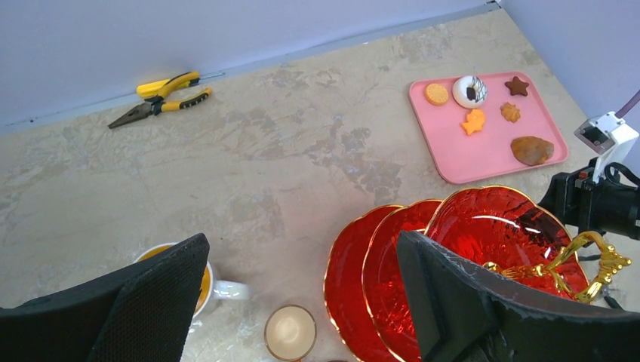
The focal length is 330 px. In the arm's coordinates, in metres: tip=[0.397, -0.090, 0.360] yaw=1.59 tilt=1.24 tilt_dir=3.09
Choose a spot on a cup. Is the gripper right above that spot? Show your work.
Cup: pixel (290, 328)
Where the gripper would land: (272, 295)
Error right in the image ~ 0.023 m
Error up in the image ~ -0.042 m
Image right, in the arm's axes = (cos(yaw), sin(yaw)) = (cos(1.59), sin(1.59)) = (-0.019, 1.000)
Image up, in the arm's axes = (-sin(yaw), cos(yaw)) = (-1.000, -0.019)
Move = error right * image right + error up * image up = 0.023 * (-0.019, 1.000) + (-0.042) * (-1.000, -0.019) = (0.042, 0.024) m
Goal = tip + move = (0.397, -0.090) + (0.042, 0.024) = (0.439, -0.066) m
Length of the move = sqrt(0.042**2 + 0.024**2) = 0.048 m
Lined up (within 0.02 m)? 0.048 >= 0.02, so no
